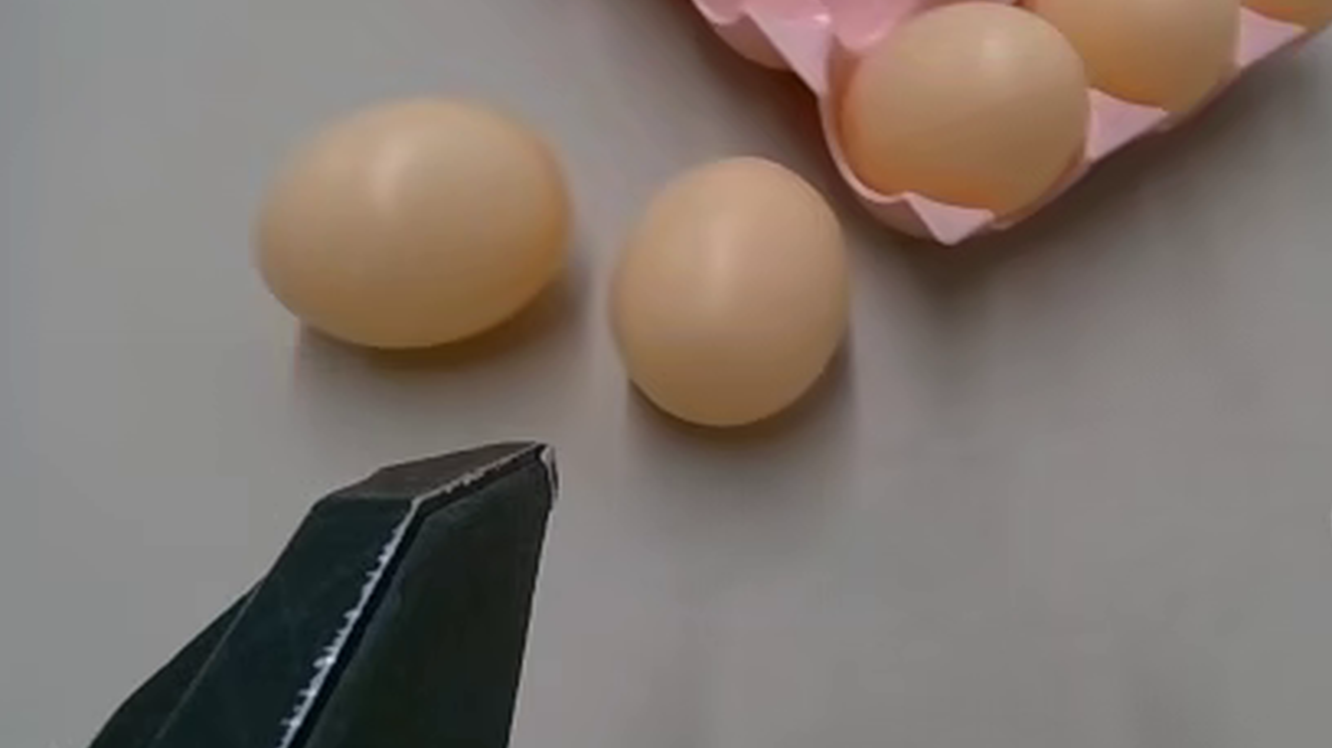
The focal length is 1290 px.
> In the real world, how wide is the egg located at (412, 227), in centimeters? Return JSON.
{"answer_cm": 4.8}
